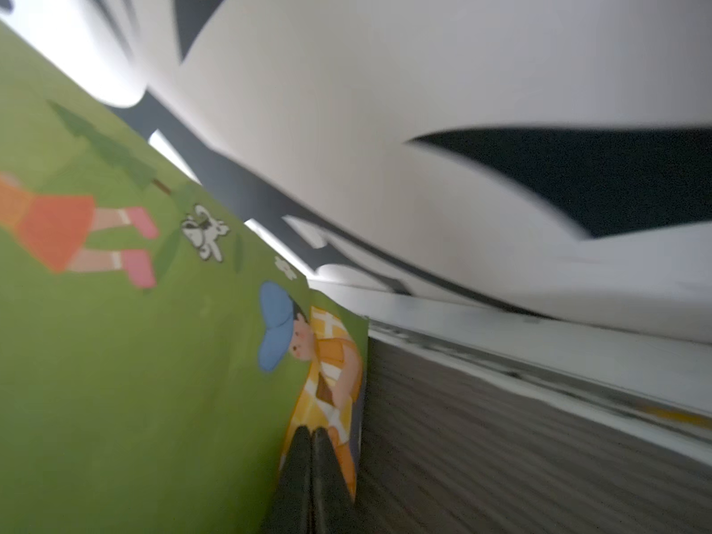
Is the separation between the point at column 56, row 272 and the camera under 9.4cm? Answer in JSON.
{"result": true}
Please identify which of the point at column 519, row 260 and the point at column 328, row 478 is nearest the camera. Answer in JSON.
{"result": "point at column 328, row 478"}
Could you estimate how much farther the point at column 403, row 450 is from the camera than the point at column 620, row 281? Measure in centimeters. Answer in JSON.
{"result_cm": 3.0}
how far between the point at column 403, row 450 and the point at column 519, row 260
Measure in centimeters. Answer in JSON.
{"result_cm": 8.7}
